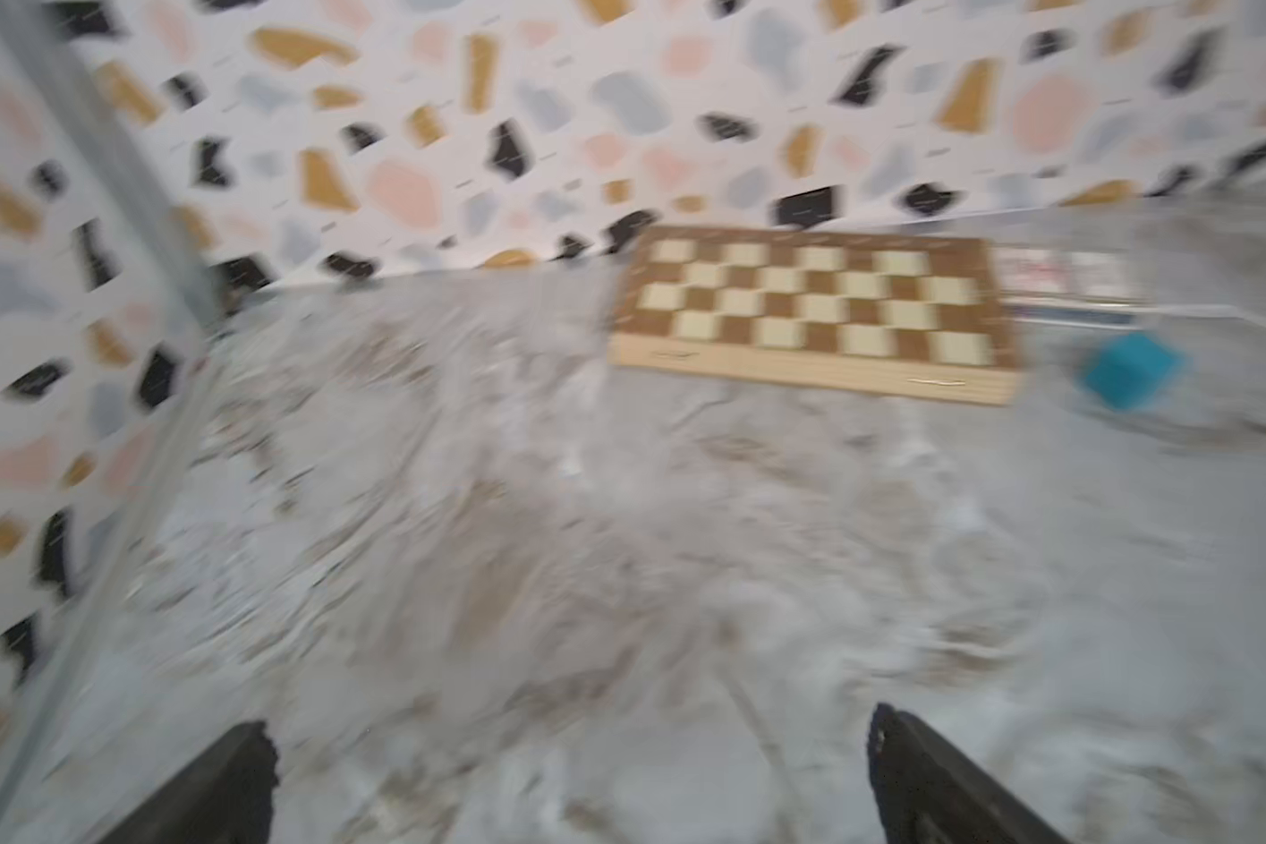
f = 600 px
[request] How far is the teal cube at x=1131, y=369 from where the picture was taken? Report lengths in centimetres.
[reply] I'd estimate 33.3 cm.
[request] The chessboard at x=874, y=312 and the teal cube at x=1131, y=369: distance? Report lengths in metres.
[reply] It comes to 0.133 m.
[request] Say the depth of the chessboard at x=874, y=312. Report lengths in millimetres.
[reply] It's about 378 mm away.
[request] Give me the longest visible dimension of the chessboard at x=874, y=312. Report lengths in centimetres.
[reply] Estimated 23.9 cm.
